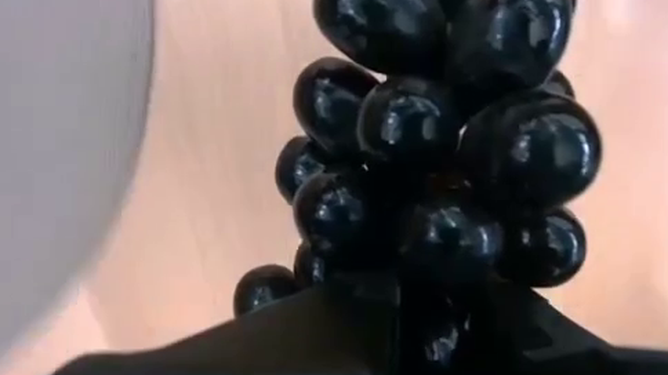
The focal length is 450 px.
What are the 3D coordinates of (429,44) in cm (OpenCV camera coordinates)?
(1.8, -2.7, 8.3)

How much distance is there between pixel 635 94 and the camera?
182 millimetres

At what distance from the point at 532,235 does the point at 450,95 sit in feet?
0.10

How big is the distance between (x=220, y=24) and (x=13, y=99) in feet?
0.23

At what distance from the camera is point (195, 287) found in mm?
181

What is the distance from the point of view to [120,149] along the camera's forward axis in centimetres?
16.0

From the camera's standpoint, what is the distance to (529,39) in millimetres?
75

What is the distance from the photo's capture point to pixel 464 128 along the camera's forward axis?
8.5cm

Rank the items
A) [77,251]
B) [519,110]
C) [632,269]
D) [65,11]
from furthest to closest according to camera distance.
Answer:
[632,269] → [77,251] → [65,11] → [519,110]

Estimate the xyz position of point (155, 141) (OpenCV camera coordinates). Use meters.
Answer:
(-0.062, -0.016, 0.161)

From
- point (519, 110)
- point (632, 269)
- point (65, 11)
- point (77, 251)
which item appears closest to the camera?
point (519, 110)

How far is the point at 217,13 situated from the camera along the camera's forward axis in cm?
15.0

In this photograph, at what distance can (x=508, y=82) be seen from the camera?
0.08 metres

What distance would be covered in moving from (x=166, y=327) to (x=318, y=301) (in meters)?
0.14

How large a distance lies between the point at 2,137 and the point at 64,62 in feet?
0.11

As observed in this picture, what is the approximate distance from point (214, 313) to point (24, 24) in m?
0.12

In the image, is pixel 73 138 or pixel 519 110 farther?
pixel 73 138

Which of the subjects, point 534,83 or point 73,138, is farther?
point 73,138

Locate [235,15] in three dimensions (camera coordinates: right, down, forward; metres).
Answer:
(-0.032, -0.057, 0.151)

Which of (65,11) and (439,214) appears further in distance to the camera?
(65,11)

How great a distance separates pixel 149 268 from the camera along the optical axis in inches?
6.92

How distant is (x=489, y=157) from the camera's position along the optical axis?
7.7cm

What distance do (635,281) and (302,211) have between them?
8.18 inches
